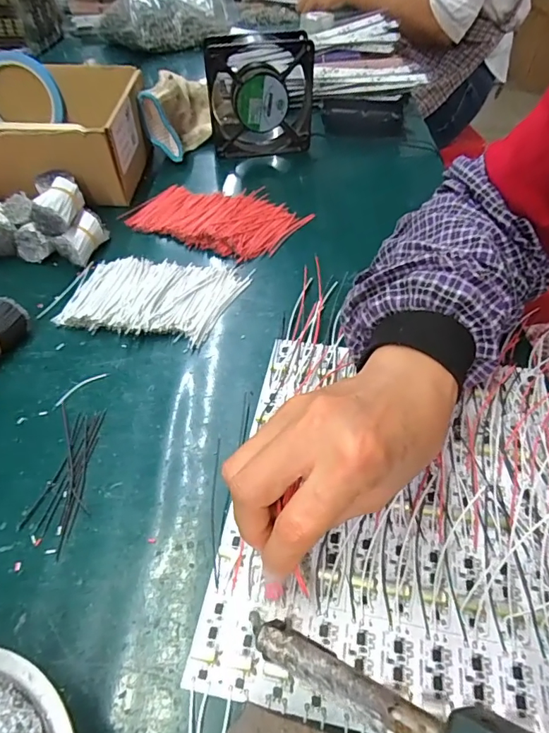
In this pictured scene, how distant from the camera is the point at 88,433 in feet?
1.004

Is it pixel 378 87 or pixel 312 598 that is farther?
pixel 378 87

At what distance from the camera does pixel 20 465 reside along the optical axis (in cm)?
29.1

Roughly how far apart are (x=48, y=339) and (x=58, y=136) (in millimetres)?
215

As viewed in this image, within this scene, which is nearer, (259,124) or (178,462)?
(178,462)

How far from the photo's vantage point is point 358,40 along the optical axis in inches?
29.21

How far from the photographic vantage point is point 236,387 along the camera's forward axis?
0.330 metres

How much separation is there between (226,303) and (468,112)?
3.332 feet

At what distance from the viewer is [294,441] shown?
0.670ft

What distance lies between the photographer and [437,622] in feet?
0.737

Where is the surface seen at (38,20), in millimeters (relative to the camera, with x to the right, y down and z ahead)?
(-488, -715, 934)

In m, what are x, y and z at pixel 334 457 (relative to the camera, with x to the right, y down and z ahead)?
(0.025, 0.039, 0.192)

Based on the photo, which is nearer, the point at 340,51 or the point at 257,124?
the point at 257,124

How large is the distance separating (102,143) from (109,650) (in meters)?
0.429

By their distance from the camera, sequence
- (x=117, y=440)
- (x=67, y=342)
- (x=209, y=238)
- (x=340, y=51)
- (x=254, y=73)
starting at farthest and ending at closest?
1. (x=340, y=51)
2. (x=254, y=73)
3. (x=209, y=238)
4. (x=67, y=342)
5. (x=117, y=440)

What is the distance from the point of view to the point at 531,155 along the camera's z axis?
0.976ft

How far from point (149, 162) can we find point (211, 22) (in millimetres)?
589

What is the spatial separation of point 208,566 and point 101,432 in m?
0.119

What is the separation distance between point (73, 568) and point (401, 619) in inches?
6.93

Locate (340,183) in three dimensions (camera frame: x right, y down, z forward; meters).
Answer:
(0.078, -0.215, 0.532)

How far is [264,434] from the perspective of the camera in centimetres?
22.3

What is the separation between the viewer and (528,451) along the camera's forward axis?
0.280 m

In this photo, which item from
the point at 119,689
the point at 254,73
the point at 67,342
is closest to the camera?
the point at 119,689
